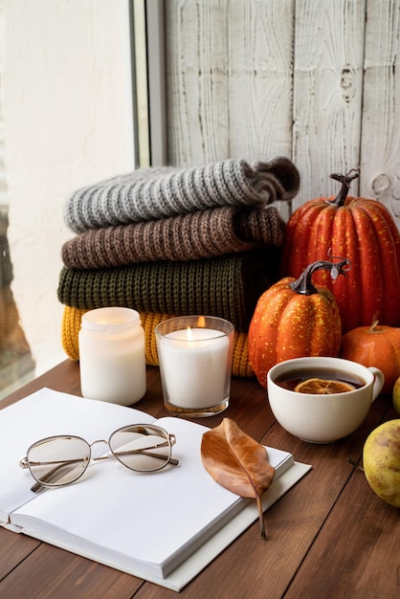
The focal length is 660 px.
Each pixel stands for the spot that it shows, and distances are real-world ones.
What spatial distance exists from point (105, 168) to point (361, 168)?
474 millimetres

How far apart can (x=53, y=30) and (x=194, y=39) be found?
0.83 feet

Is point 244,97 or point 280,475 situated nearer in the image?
point 280,475

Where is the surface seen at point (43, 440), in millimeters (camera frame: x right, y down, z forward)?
(-173, 156, 734)

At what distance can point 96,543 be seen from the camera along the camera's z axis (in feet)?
1.90

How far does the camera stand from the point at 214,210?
3.01 ft

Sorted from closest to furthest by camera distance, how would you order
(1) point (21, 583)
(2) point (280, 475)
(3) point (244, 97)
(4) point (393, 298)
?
1. (1) point (21, 583)
2. (2) point (280, 475)
3. (4) point (393, 298)
4. (3) point (244, 97)

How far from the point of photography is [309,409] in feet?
2.41

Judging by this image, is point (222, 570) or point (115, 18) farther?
point (115, 18)

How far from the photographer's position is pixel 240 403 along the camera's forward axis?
890 millimetres

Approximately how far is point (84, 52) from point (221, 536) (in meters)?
0.89

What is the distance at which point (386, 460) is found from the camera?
633 mm

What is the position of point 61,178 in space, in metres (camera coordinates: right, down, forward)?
(-0.25, -0.22, 1.18)

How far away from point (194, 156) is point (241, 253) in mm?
391

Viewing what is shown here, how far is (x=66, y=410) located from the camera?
85cm

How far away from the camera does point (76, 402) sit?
873mm

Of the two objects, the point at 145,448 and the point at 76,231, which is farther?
the point at 76,231

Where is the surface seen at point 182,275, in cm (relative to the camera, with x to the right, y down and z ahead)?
(-3, -4, 95)

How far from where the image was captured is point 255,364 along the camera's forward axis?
91 cm

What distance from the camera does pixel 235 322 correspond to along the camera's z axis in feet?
3.08

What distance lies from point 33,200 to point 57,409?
0.42 metres

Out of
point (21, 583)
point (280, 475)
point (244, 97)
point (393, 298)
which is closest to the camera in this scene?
point (21, 583)

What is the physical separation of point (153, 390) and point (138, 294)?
0.14 m
